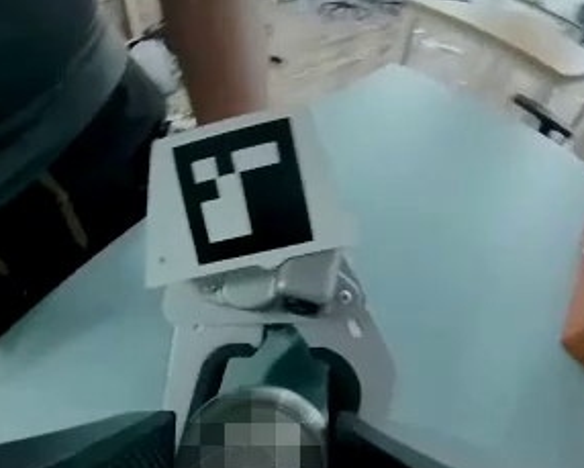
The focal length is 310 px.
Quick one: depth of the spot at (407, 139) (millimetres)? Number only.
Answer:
435
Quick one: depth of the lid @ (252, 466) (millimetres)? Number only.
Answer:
77
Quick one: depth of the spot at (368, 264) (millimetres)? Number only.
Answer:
296
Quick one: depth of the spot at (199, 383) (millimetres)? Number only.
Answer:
144
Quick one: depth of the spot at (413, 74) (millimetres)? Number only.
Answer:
590
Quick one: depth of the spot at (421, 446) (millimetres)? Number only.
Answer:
61
